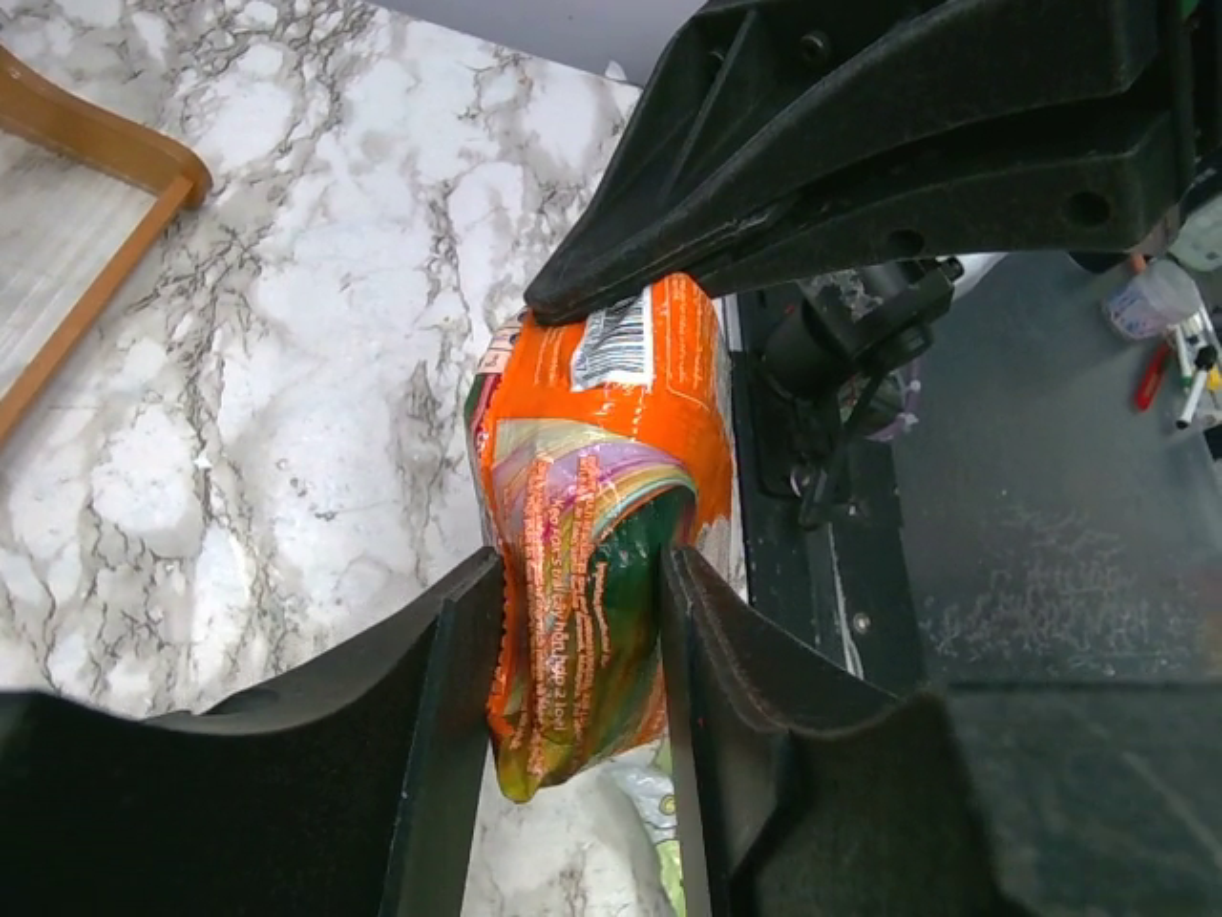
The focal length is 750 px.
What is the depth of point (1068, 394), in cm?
65.1
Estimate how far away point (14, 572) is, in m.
0.331
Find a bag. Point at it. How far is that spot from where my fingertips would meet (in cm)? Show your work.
Where the fingertips would meet: at (581, 562), depth ≈ 14.9 cm
Bag: at (596, 419), depth ≈ 14.6 cm
Ahead = object depth − fingertip depth = 14.6 − 14.9 = -0.3 cm
Right of the fingertips ≈ 0.3 cm
Down from the fingertips ≈ -2.8 cm
Total distance = √(ahead² + right² + down²) = √((-0.3)² + 0.3² + (-2.8)²) = 2.8 cm
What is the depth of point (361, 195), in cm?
47.4
